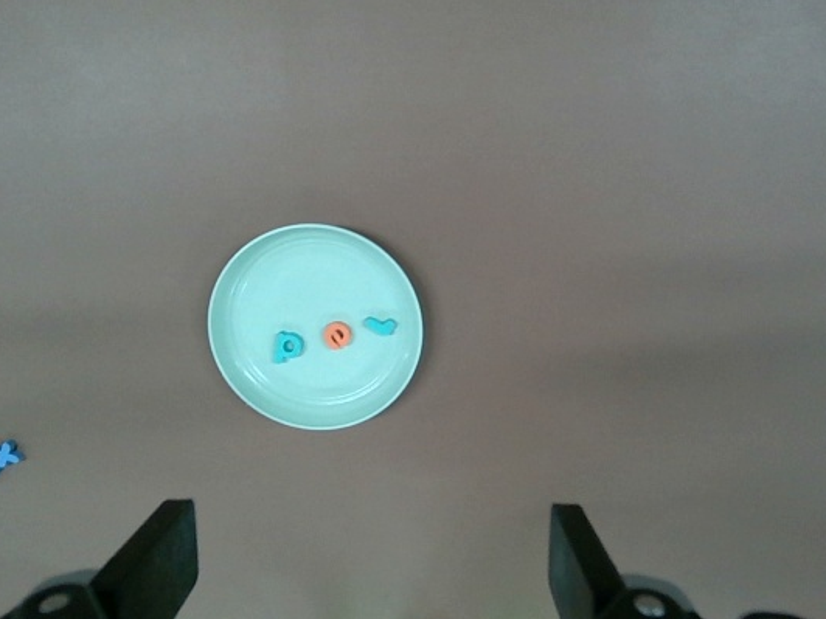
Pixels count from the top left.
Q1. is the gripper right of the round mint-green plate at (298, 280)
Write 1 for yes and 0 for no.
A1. 1

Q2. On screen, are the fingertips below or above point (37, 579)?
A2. The fingertips appear above point (37, 579) in the photo.

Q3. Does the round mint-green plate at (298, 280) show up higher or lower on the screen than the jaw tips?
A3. The round mint-green plate at (298, 280) is higher in the picture.

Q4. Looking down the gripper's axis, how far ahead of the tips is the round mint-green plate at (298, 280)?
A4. Looks like 0.404m.

